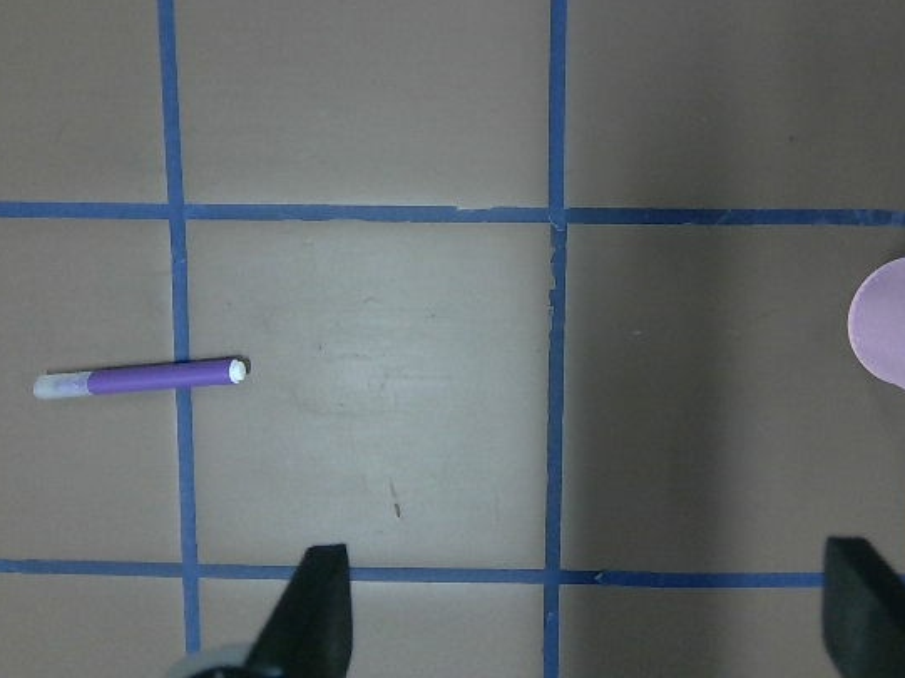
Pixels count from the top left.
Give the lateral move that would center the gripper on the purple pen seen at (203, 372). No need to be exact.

Left: 21 cm.

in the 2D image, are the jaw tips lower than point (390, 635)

No.

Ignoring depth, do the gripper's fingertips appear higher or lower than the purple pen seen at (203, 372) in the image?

Lower.

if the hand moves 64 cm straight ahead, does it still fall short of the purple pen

No.

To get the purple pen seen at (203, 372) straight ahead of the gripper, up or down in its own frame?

Down.

